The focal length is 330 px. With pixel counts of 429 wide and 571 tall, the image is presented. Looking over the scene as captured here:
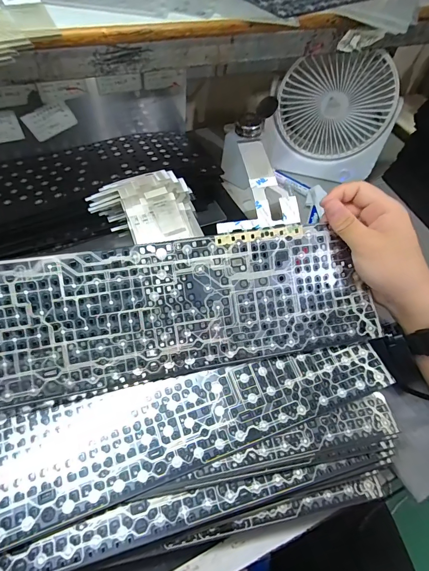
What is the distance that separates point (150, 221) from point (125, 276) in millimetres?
120

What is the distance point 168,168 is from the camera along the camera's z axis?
17.19 inches

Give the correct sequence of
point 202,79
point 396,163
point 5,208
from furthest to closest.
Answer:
point 202,79, point 396,163, point 5,208

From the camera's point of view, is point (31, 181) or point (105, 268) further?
point (31, 181)

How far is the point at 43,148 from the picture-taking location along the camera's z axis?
18.93 inches

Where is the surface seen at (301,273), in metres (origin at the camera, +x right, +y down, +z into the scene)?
(0.085, -0.012, 0.324)

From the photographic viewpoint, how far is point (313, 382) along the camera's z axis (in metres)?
0.31

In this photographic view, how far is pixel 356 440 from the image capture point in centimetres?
29.6

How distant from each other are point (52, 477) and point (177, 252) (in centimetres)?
20.8

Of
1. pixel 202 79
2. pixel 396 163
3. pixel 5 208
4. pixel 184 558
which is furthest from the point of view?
pixel 202 79

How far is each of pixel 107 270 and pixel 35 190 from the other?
0.22 m

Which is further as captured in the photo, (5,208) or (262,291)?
(5,208)

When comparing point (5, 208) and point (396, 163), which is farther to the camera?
point (396, 163)

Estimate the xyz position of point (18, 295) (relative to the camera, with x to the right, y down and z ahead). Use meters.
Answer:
(-0.164, 0.009, 0.277)

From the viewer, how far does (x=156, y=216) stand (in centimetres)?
39.8

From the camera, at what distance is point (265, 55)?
33.2 cm

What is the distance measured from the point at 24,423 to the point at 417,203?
61.4 cm

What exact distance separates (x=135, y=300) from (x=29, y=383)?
0.360 feet

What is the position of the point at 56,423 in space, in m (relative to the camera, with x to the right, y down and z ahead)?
(-0.134, 0.117, 0.281)

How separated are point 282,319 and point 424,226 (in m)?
0.38

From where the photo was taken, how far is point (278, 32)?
0.32 meters

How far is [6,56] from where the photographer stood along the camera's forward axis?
0.22 meters

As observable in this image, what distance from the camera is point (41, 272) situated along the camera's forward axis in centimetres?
28.0
